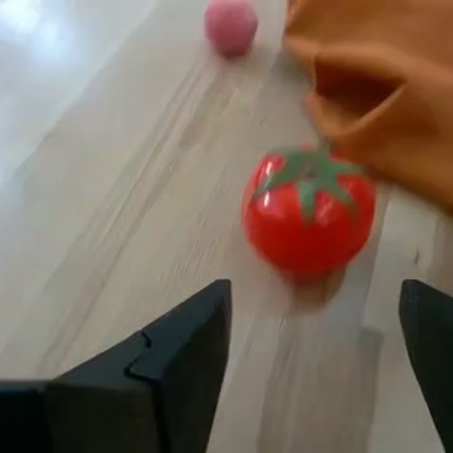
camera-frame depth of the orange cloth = 0.21 metres
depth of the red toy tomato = 0.15 metres
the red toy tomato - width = 0.05 metres
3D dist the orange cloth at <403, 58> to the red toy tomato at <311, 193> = 0.11 metres
